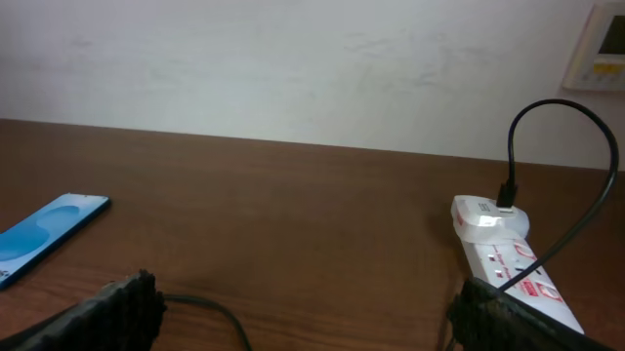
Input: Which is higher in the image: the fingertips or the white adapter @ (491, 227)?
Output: the white adapter @ (491, 227)
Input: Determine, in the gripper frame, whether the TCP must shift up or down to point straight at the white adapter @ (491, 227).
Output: down
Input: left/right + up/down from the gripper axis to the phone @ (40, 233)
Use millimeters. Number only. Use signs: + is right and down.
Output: -315, 143
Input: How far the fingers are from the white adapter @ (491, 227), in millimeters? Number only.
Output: 308
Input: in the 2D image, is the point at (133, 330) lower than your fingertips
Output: yes
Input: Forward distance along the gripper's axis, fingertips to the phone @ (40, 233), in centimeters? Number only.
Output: 23.0
